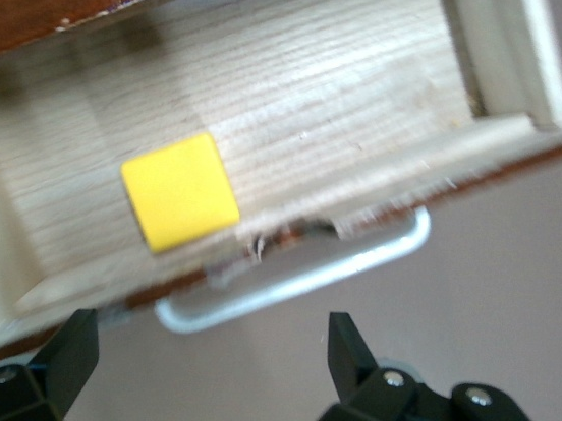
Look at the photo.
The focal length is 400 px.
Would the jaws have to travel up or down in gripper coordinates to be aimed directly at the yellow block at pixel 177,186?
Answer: up
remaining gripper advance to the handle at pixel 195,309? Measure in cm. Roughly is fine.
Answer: 7
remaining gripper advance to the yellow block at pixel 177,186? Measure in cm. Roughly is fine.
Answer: 5
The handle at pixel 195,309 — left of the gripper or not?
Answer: yes
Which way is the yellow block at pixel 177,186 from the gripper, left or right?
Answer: left
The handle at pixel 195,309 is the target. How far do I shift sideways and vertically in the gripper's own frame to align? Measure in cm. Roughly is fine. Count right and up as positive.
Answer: (-2, -3)
